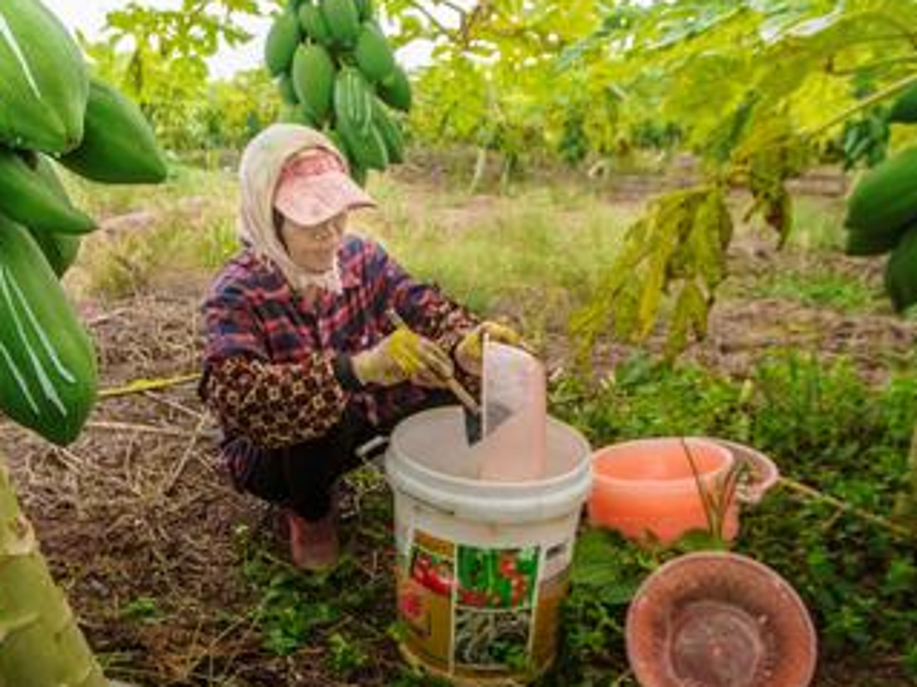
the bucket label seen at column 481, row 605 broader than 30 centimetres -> no
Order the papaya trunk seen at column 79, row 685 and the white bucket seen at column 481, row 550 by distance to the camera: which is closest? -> Looking at the papaya trunk seen at column 79, row 685 and the white bucket seen at column 481, row 550, the camera sits closer to the papaya trunk.
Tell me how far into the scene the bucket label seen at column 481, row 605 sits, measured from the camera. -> The bucket label seen at column 481, row 605 is at a depth of 159 centimetres.
